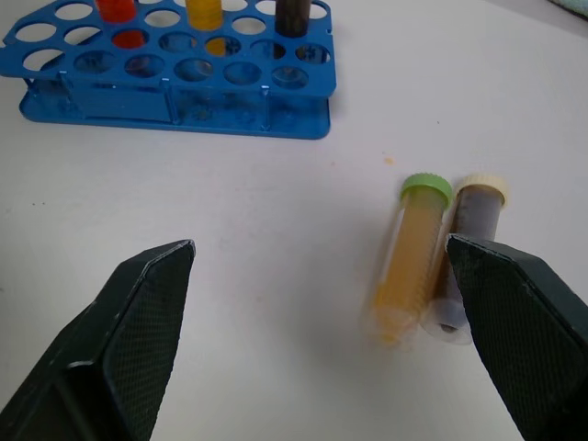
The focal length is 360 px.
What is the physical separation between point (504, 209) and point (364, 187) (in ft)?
0.332

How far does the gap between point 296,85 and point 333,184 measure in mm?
76

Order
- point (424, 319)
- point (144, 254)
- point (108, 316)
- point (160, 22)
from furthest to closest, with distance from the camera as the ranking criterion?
point (160, 22) > point (424, 319) > point (144, 254) > point (108, 316)

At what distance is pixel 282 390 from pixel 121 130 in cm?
21.3

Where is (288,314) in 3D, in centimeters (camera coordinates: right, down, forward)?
(-0.1, 5.6, 20.8)

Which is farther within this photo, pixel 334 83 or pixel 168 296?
pixel 334 83

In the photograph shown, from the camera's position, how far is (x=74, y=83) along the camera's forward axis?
24.6cm

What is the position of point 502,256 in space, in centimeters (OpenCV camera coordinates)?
(4.6, 0.9, 7.8)

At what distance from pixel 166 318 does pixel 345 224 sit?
6.98 inches

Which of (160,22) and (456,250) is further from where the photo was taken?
(160,22)

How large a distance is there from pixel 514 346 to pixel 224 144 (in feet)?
0.772

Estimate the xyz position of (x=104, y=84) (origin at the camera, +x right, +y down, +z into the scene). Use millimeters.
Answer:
(-128, -92, 252)

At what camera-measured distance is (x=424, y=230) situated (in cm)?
22.5

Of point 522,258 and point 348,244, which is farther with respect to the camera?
point 348,244

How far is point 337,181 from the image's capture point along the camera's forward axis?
0.862 ft

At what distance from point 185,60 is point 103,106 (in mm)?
68

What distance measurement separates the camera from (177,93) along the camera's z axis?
28.0cm

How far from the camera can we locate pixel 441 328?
20.0 cm

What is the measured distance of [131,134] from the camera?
10.62 inches

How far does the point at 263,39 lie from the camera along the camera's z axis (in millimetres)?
286

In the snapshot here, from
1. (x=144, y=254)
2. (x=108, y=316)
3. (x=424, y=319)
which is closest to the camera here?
(x=108, y=316)

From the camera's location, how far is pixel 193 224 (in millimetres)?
235

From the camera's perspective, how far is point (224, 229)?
0.235 meters
